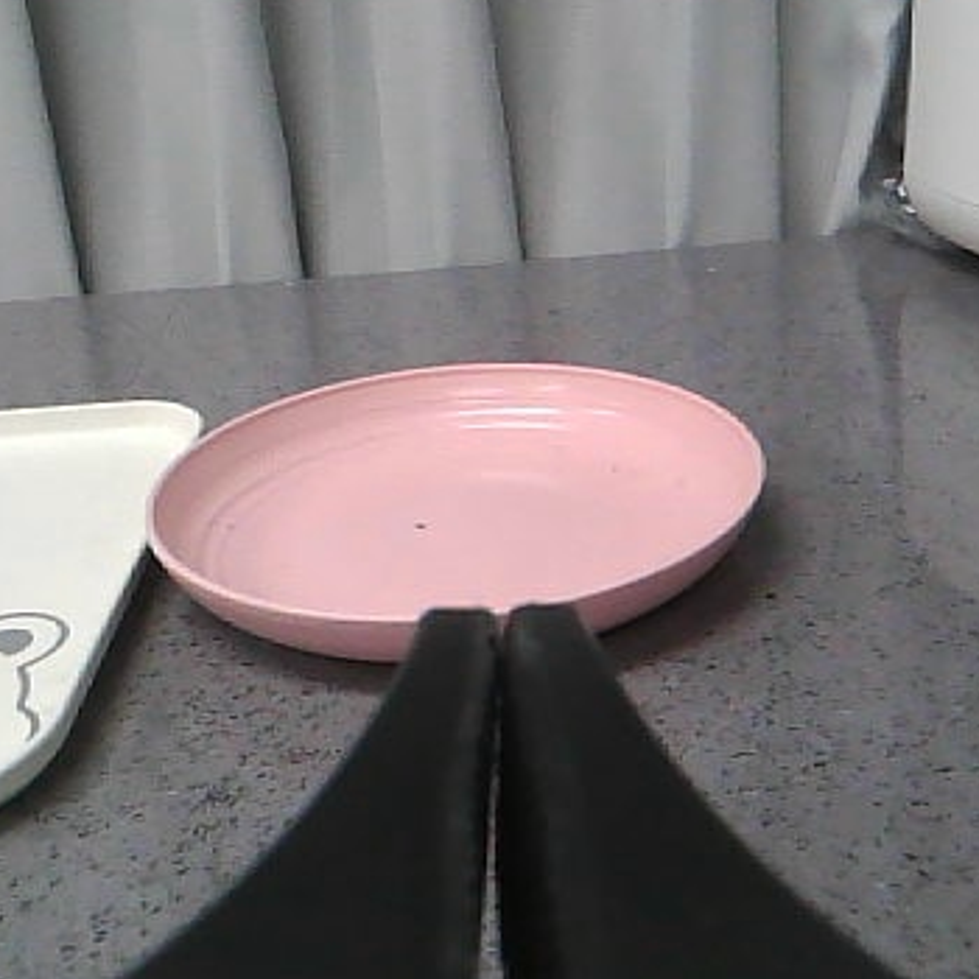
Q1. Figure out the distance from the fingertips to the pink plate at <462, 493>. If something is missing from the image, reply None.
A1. approx. 36.7cm

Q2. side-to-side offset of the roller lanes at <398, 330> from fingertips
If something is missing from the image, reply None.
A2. None

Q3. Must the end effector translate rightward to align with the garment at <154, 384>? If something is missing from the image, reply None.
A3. None

